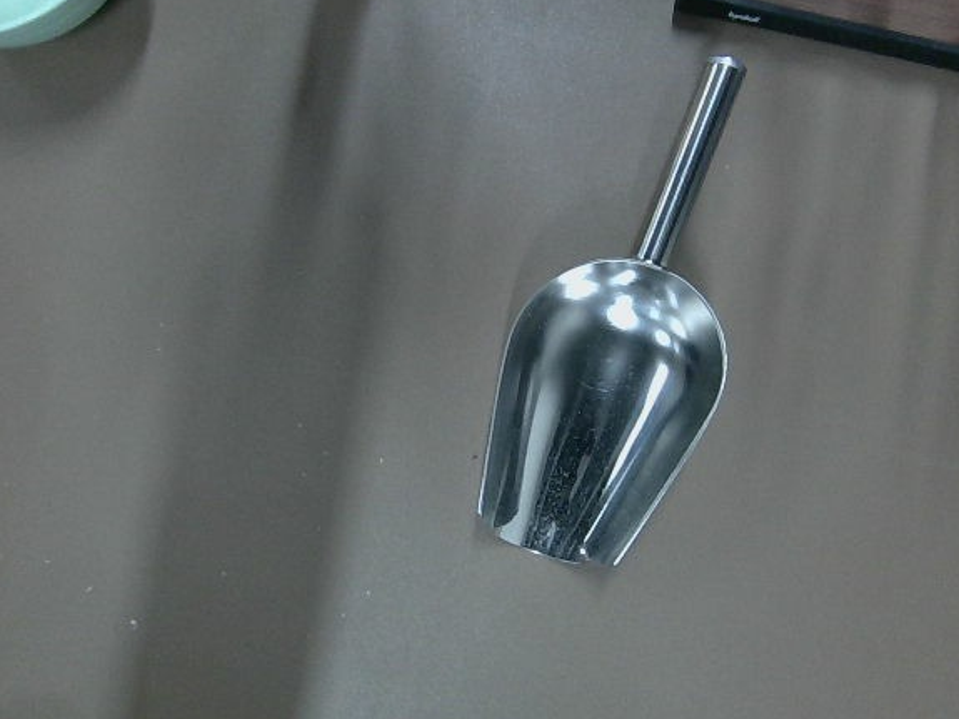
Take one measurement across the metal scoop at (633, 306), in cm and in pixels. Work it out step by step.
Physical size ~ 7.8 cm
Edge pixels: (564, 272), (724, 351)
Size in the image = sqrt((724 - 564)**2 + (351 - 272)**2) = 178 px
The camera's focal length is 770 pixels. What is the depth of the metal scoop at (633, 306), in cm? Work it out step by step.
Depth = focal length * physical size / size in the image = 770 * 7.8 / 178 = 33.7 cm
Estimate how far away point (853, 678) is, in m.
0.378
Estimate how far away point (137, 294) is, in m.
0.377
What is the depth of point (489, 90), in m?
0.386
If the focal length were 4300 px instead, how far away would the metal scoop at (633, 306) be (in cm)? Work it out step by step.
Depth = focal length * physical size / size in the image = 4300 * 7.8 / 178 = 188.4 cm
